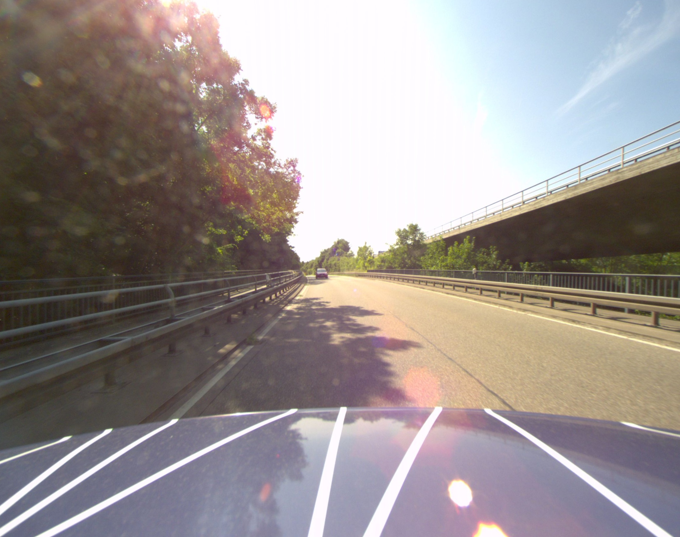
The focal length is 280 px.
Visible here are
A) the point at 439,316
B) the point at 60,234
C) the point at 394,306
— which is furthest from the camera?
the point at 394,306

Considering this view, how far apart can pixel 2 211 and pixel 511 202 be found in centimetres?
2657

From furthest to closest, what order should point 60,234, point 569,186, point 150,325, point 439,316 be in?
1. point 569,186
2. point 439,316
3. point 150,325
4. point 60,234

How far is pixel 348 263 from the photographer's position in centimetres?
7475

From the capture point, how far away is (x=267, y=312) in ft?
33.3

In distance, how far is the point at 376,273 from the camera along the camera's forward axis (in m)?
38.3

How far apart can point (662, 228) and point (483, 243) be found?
1711 cm

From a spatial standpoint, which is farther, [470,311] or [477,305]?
[477,305]

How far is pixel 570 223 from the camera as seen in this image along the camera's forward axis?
69.5ft

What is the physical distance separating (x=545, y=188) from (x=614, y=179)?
479 centimetres

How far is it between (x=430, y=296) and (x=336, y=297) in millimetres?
4789

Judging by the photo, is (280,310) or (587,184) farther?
(587,184)

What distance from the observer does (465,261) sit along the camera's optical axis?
21730 mm

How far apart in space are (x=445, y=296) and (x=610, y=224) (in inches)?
561

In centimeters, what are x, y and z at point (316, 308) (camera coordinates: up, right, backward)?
(-162, -91, -1125)

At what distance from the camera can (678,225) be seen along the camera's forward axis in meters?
15.1

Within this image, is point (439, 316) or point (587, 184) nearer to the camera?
point (439, 316)

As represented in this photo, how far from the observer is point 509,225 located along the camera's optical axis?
24900 millimetres

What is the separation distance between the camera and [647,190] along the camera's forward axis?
1475 cm

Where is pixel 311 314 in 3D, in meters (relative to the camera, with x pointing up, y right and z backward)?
(-1.63, -0.98, -9.84)

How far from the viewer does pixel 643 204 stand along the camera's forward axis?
16.2 meters

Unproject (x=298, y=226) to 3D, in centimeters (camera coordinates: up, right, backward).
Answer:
(1005, -994, -6839)

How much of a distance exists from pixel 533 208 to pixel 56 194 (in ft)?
79.4
